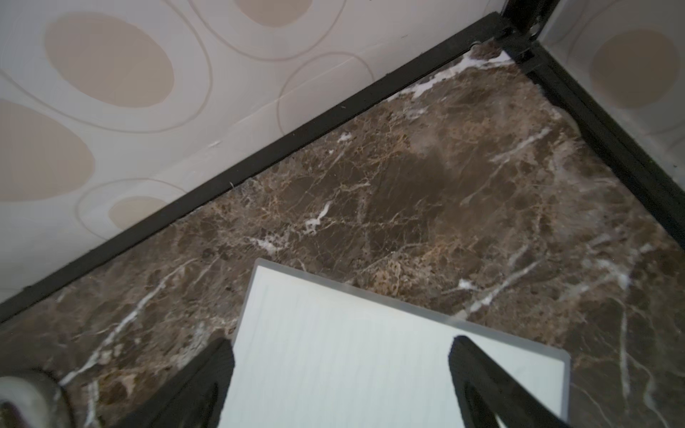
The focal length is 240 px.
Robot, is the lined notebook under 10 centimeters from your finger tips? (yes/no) Yes.
